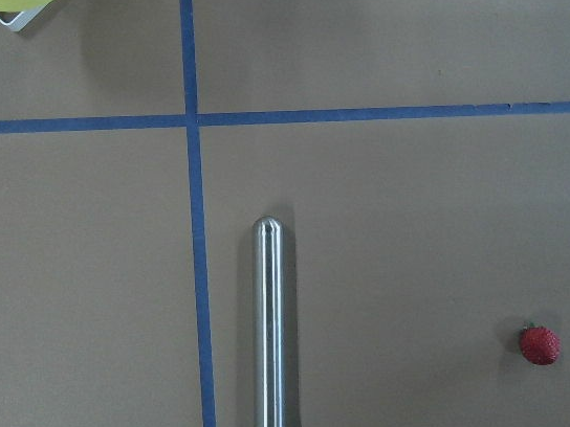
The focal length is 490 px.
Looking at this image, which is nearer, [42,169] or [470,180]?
[42,169]

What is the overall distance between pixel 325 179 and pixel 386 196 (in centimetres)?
5.2

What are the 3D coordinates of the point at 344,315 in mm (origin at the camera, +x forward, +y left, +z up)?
(395, -48, -83)

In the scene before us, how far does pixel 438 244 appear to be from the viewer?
40.2cm

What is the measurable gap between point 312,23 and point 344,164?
117 millimetres

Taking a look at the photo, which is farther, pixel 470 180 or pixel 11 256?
pixel 470 180

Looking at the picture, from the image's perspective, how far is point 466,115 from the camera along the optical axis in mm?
403

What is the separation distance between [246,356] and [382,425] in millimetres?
126

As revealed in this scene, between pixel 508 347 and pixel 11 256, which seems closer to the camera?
pixel 11 256

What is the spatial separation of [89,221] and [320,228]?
7.02 inches

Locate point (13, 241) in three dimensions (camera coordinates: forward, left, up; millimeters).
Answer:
(370, 204, -21)

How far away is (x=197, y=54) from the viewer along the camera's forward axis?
38.2 cm

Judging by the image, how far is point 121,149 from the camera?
0.377 m

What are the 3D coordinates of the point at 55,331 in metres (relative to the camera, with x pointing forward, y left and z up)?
(0.374, 0.174, -0.089)

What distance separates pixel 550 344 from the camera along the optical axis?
0.381 metres

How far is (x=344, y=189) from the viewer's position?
39.4 centimetres

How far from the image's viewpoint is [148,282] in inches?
14.96

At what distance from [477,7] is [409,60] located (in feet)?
0.247

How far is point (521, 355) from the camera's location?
40.9 centimetres

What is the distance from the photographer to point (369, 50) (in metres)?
0.395

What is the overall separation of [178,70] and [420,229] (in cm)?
23.2
